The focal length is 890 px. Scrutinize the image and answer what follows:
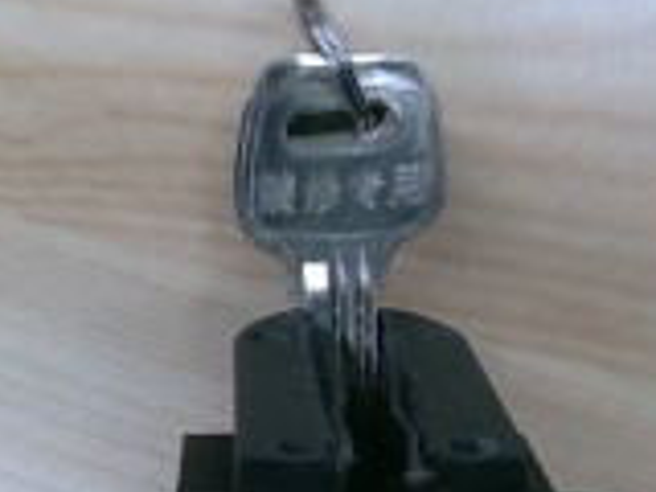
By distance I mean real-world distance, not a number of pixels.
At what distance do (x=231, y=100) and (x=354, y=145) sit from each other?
34 mm

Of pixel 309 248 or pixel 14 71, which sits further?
pixel 14 71

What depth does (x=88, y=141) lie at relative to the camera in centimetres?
12.3

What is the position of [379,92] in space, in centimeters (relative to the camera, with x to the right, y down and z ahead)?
(0.5, -1.5, 9.2)

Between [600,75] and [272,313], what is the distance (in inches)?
2.11

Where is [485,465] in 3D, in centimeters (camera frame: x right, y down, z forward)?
(1.3, 1.9, 7.5)

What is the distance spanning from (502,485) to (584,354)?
0.182 feet

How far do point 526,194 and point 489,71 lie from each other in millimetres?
17

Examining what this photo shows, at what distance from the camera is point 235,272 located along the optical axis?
4.94 inches

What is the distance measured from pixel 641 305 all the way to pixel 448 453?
60mm

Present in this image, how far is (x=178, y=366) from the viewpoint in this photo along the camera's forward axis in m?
0.128

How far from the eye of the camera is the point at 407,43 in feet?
0.394

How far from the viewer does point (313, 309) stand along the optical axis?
95 mm

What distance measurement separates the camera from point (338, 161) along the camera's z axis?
0.092 metres

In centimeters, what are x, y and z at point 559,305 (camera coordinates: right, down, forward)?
(3.2, 0.8, 12.6)

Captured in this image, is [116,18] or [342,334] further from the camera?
[116,18]

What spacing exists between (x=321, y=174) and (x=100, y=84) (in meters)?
0.044

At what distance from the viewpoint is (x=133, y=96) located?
122mm

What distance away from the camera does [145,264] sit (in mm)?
125

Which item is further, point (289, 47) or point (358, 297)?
point (289, 47)

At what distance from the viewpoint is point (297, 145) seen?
0.092m
